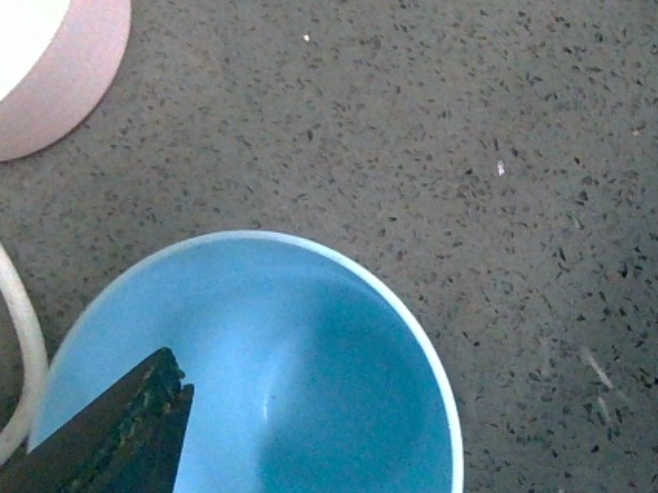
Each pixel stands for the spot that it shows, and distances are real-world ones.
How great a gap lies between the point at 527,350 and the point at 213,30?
15.0 cm

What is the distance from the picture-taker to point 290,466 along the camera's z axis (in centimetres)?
18.6

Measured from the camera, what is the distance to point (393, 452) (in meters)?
0.179

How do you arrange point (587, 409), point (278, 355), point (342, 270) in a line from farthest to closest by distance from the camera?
point (278, 355), point (587, 409), point (342, 270)

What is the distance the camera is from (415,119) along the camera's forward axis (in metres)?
0.193

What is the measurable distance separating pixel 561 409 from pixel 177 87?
0.532 ft

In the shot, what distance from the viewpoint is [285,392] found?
190 mm

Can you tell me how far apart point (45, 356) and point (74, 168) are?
0.213 ft

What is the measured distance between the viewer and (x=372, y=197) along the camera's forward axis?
0.633 feet

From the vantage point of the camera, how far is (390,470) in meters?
0.178

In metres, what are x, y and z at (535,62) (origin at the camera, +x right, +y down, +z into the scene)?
(0.064, -0.057, 0.186)

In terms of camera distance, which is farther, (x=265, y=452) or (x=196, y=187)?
(x=196, y=187)

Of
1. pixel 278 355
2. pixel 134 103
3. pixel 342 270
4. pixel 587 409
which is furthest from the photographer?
pixel 134 103

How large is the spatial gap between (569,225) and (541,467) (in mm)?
69

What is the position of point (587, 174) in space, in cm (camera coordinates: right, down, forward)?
(7.7, -2.1, 17.7)

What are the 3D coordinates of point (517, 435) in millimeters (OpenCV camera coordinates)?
(54, 54, 173)

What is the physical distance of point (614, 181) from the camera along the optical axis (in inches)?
6.90

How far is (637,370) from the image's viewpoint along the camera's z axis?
0.548ft

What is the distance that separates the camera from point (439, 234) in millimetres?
186

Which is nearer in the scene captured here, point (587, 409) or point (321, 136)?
point (587, 409)

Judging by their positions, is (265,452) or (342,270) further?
(265,452)

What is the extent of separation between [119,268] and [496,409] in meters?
0.129
